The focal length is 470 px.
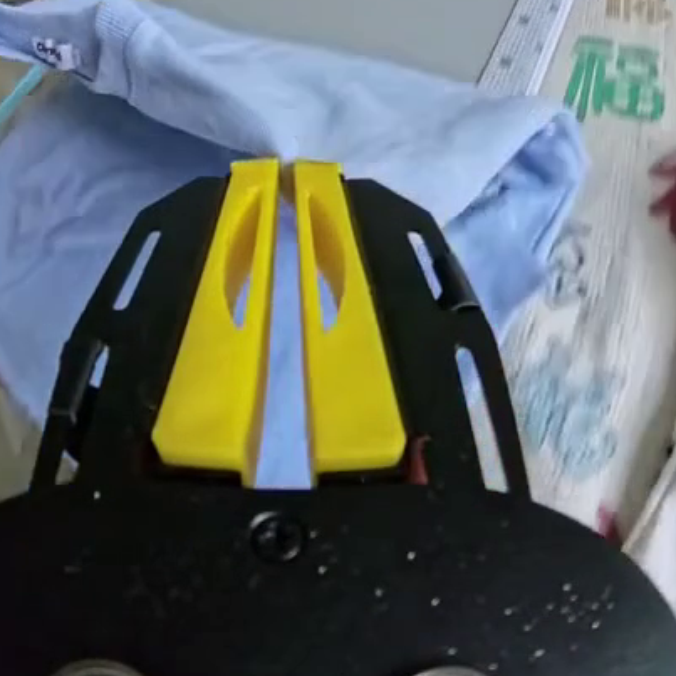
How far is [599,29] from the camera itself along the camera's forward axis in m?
0.46

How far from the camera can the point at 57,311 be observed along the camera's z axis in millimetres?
495

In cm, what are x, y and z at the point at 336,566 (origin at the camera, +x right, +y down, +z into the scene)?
(0.0, 2.7, 5.4)

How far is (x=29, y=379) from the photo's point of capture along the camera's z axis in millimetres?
484

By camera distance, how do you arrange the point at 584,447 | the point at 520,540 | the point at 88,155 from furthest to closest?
the point at 88,155 → the point at 584,447 → the point at 520,540

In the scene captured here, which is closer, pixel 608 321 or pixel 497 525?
pixel 497 525

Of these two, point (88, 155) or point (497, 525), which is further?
point (88, 155)

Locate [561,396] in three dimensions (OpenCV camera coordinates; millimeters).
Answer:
(190, 59, 398)

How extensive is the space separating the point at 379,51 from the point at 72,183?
42.8cm

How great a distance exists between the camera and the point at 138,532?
54 millimetres

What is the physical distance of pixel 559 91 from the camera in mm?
453

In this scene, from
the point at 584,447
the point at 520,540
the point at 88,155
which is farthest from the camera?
the point at 88,155

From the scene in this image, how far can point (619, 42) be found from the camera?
1.477ft

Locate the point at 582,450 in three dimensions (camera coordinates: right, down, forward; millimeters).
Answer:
(206, 106, 386)

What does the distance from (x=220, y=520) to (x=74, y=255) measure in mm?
555

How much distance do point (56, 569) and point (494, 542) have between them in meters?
0.05

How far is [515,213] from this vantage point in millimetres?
404

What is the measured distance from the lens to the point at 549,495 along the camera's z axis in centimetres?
38.2

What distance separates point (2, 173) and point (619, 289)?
2.523 ft

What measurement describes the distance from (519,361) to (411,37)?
0.40 metres

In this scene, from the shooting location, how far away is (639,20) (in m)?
0.45

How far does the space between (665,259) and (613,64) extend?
24.6cm

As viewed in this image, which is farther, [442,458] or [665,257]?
[665,257]
